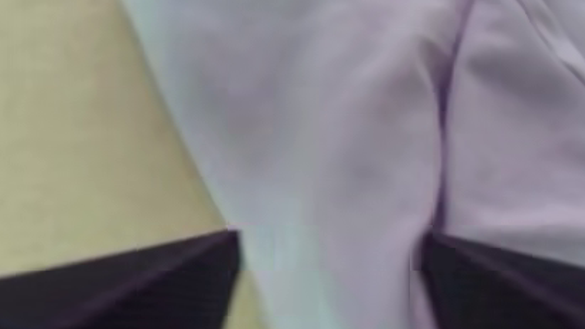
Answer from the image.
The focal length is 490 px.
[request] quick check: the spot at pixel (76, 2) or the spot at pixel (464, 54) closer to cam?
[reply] The spot at pixel (464, 54).
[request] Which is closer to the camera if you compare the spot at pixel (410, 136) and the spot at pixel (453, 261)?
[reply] The spot at pixel (453, 261).
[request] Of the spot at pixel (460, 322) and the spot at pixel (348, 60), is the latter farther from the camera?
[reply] Yep.
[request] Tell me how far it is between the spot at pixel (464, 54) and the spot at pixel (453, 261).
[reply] About 0.083 m.
